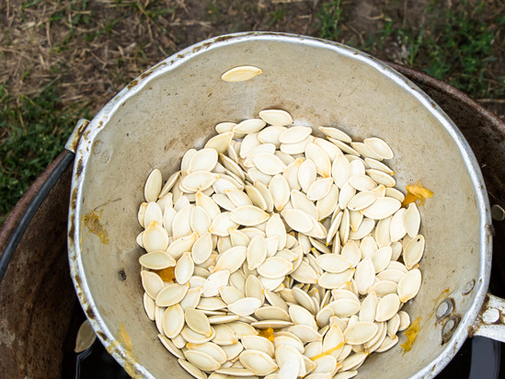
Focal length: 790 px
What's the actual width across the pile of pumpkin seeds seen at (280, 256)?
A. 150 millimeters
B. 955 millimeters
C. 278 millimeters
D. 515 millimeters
A
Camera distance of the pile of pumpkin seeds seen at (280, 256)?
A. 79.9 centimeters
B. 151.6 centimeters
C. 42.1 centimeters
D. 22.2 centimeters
C
